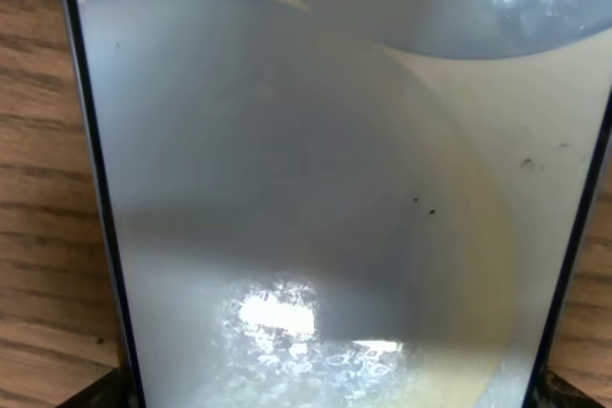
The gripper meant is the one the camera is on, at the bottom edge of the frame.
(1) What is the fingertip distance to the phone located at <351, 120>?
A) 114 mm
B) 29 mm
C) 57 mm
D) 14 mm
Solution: C
